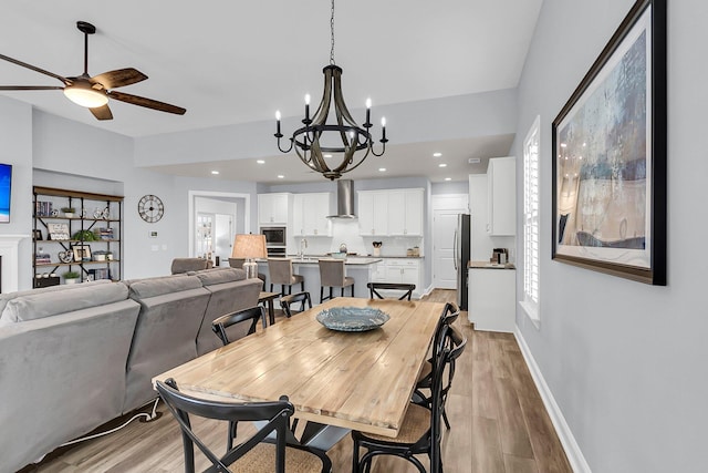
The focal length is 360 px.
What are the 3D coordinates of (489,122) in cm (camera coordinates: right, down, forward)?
(163, -137, 433)

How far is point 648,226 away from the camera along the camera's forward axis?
3.65 feet

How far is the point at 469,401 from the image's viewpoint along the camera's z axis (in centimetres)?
273

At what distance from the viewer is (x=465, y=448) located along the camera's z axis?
213cm

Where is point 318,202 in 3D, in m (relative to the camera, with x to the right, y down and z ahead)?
(-0.81, -0.78, 8.14)

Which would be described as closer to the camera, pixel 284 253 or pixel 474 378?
pixel 474 378

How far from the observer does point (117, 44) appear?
334 cm

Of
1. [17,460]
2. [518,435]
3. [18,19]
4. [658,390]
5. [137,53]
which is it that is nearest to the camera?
[658,390]

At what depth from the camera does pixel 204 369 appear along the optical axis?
144 cm

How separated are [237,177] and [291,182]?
127cm

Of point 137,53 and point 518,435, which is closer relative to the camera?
point 518,435

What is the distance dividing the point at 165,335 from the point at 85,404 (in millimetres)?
616

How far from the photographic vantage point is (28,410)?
183 centimetres

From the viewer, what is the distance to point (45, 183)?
5.37m

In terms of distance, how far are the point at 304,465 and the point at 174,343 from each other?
188 cm

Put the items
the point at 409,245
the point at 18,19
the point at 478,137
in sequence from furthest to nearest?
1. the point at 409,245
2. the point at 478,137
3. the point at 18,19

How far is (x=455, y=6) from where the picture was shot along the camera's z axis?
2748 mm

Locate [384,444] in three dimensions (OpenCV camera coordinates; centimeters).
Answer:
(13, 87, 150)

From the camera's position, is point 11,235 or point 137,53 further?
point 11,235

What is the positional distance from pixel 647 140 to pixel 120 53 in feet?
14.0

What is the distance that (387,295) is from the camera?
6.72 meters

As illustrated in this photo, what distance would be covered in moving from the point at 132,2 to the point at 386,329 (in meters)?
3.04

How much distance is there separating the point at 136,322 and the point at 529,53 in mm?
3970
